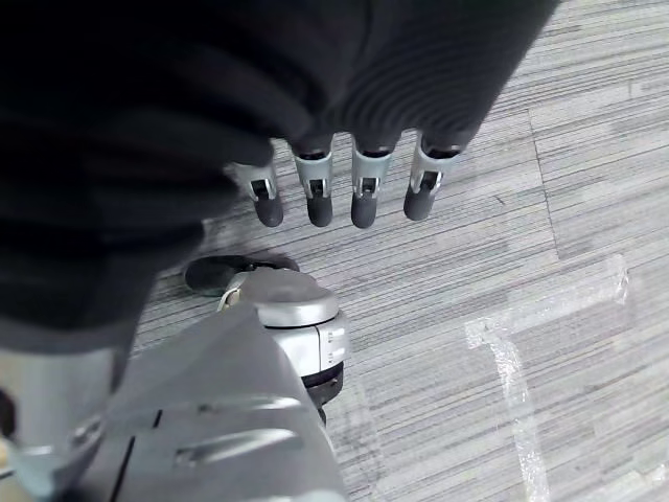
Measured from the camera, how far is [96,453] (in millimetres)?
156

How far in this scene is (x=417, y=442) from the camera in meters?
0.662

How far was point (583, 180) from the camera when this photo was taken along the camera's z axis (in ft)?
2.221

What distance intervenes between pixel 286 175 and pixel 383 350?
37.3 centimetres

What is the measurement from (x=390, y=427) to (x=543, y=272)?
0.439 metres

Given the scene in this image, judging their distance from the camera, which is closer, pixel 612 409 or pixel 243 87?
pixel 243 87

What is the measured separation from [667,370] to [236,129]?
1104 mm

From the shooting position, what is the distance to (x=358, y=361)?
630 millimetres

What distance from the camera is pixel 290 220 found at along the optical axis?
0.582m

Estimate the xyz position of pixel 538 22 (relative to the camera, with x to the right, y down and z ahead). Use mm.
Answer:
(48, -53, 72)

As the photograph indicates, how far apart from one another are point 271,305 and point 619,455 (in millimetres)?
949

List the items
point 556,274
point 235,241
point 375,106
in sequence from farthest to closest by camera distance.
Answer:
point 556,274 → point 235,241 → point 375,106

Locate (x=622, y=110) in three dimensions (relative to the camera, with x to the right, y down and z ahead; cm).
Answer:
(62.9, -32.3, 68.0)

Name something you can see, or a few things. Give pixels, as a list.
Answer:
- grey striped floor (544,252)

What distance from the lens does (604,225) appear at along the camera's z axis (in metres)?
0.693

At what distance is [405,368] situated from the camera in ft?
2.122

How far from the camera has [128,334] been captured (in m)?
0.120

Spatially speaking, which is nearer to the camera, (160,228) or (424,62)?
(424,62)
